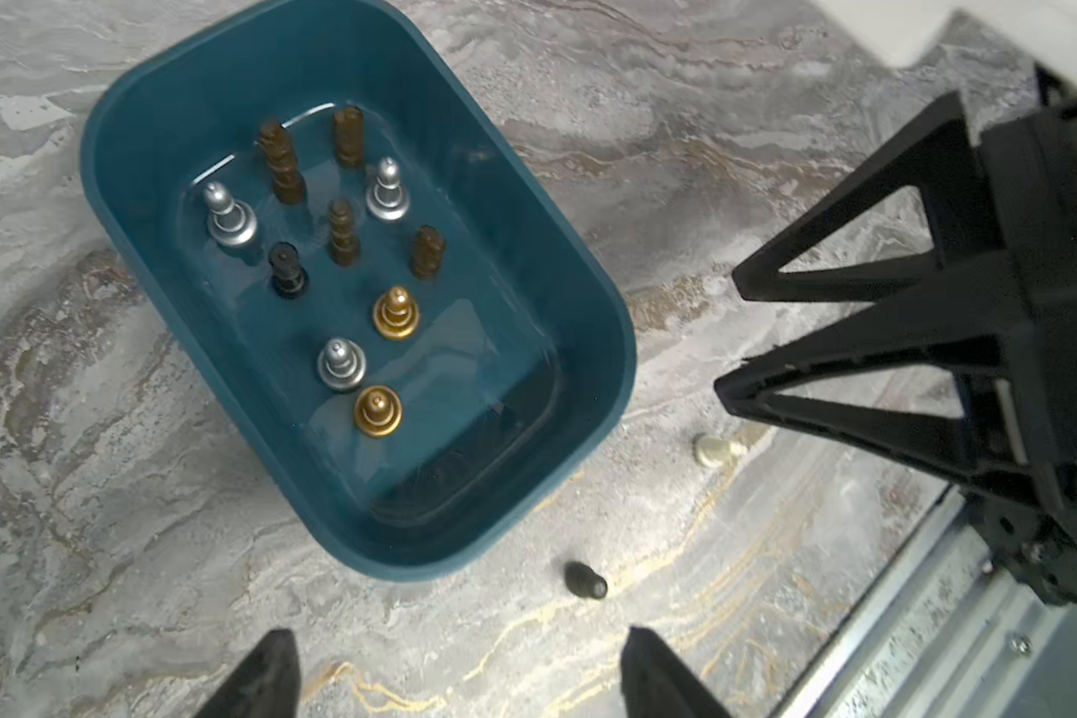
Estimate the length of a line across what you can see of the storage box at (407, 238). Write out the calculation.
True size ~ 16.2 cm
Endpoints: (206, 382), (519, 159)
Size in pixels = sqrt((519 - 206)**2 + (382 - 159)**2) = 384 px
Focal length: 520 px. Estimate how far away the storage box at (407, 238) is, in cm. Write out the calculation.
Depth = focal length * true size / size in pixels = 520 * 16.2 / 384 = 21.9 cm
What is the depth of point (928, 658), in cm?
28.8
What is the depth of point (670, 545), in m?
0.281
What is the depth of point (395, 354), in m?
0.278
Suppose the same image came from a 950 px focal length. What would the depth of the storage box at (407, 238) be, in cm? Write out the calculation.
Depth = focal length * true size / size in pixels = 950 * 16.2 / 384 = 40.1 cm
